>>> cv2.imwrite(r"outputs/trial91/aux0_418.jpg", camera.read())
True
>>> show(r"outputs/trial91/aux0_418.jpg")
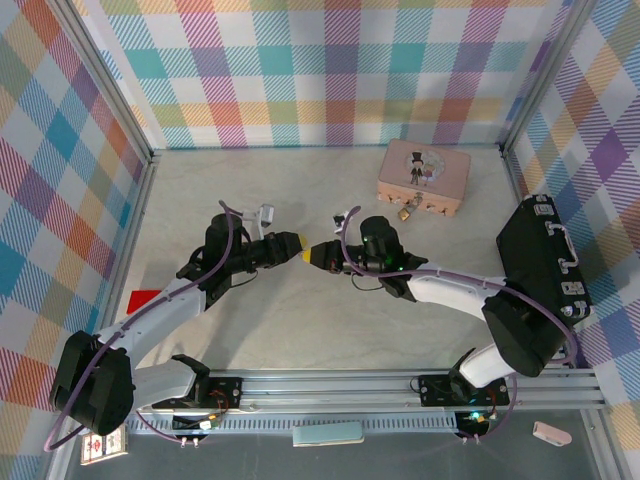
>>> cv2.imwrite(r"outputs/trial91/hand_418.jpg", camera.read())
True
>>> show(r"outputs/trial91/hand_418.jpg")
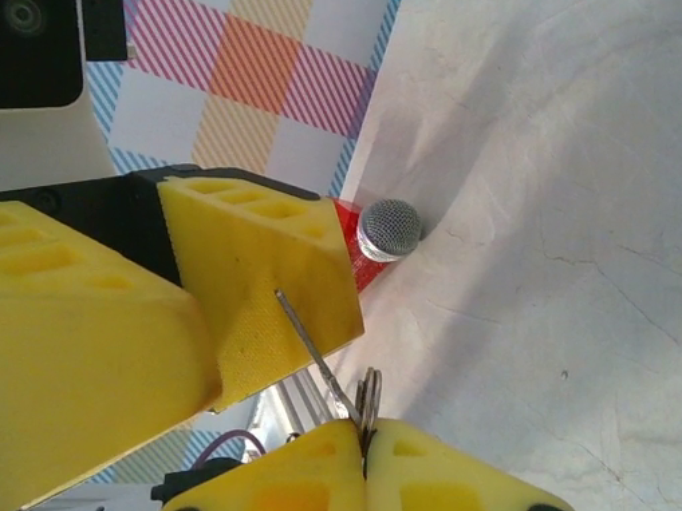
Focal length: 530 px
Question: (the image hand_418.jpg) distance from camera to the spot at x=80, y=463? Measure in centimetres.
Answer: 6.8

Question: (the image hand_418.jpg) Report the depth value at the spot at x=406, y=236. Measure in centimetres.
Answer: 40.4

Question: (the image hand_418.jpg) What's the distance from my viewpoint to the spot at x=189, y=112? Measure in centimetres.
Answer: 59.1

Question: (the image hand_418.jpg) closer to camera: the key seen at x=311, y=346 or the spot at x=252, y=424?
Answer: key seen at x=311, y=346

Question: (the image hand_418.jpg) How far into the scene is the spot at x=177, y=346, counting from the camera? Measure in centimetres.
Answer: 6.7

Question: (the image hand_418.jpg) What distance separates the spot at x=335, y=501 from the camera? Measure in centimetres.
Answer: 6.7

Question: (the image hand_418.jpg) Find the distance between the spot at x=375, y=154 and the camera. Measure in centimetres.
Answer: 53.8

